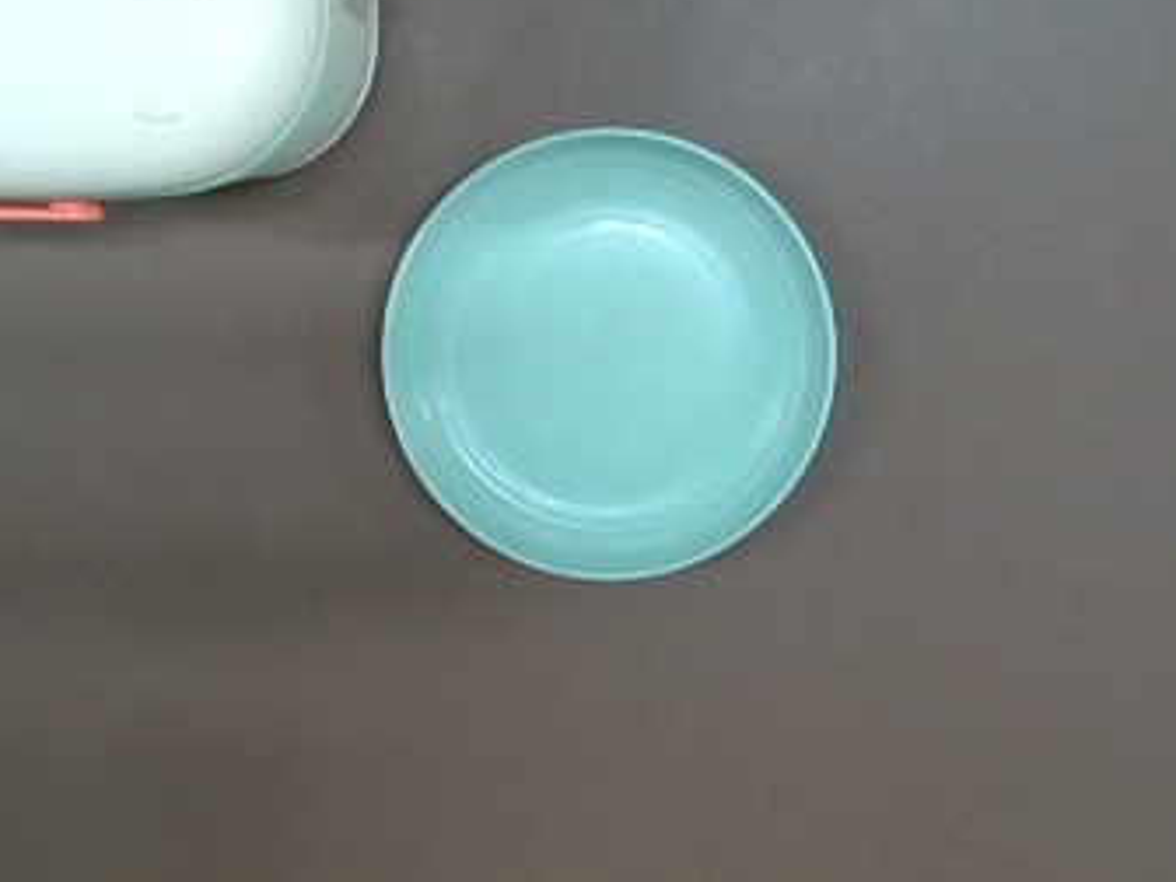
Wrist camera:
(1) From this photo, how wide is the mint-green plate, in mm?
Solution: 198
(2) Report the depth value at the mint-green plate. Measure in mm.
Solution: 598
